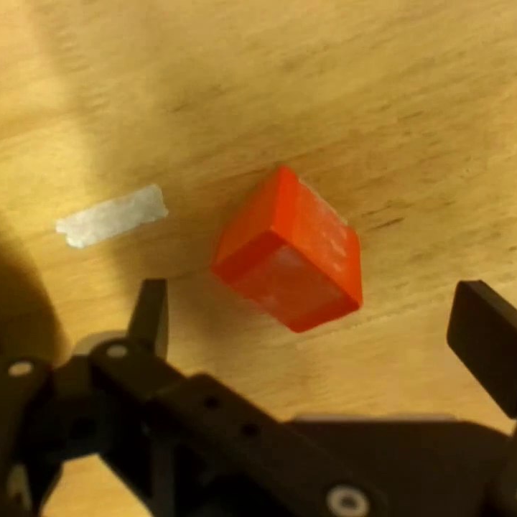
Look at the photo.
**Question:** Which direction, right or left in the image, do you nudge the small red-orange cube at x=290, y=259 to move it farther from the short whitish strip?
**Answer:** right

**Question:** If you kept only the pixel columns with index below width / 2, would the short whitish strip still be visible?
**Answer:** yes

